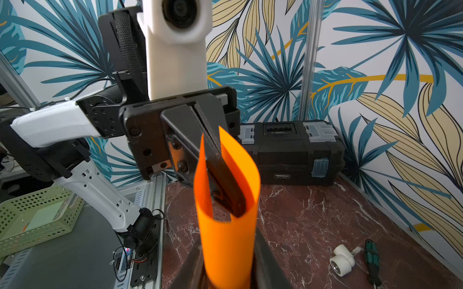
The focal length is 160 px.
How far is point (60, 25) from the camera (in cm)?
45.8
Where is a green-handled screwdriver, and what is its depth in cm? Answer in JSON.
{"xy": [372, 257], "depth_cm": 41.6}
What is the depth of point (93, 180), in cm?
37.6
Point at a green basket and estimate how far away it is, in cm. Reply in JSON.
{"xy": [37, 217], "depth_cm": 67.5}
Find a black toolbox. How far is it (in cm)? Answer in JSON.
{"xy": [288, 152], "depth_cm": 56.2}
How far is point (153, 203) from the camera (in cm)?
67.6
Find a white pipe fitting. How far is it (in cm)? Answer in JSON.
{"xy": [342, 263], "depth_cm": 41.1}
